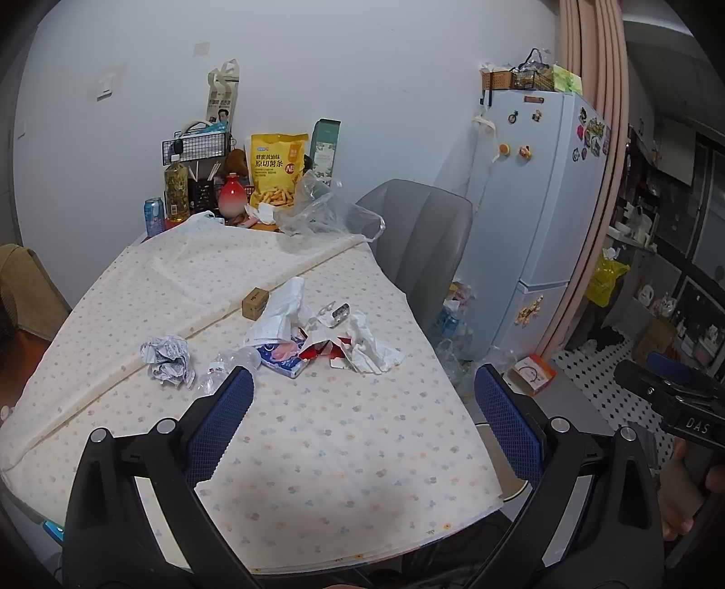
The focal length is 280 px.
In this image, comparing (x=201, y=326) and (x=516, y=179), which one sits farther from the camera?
(x=516, y=179)

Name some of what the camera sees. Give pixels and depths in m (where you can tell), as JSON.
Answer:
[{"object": "flowered cloth", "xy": [345, 444], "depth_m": 0.263}, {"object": "clear plastic bag", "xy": [326, 213]}, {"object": "crushed clear bottle", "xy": [227, 365]}, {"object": "small cardboard box", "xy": [255, 304], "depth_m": 0.405}, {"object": "blue-red wrapper", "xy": [292, 362], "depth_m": 0.331}, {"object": "crumpled paper ball", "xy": [166, 360], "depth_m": 0.269}]

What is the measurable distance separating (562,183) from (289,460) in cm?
116.8

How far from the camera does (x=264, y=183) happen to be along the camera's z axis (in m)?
0.853

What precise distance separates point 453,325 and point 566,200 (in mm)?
755

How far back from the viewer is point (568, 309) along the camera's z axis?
1215 mm

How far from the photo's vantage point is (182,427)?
0.215 feet

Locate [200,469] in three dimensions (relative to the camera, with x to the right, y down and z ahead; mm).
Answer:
(-49, 55, 62)

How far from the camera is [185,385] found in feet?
0.936

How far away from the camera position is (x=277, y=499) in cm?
19.6

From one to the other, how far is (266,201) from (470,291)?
41.90 inches

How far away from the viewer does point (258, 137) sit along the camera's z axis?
2.597 feet

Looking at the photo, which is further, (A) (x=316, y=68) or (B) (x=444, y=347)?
(B) (x=444, y=347)

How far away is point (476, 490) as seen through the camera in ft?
0.720

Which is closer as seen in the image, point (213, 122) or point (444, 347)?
point (213, 122)

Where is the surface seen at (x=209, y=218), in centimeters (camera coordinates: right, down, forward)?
(-38.7, -18.3, 61.4)

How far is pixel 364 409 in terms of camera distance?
30.7cm

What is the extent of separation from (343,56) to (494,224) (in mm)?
1013
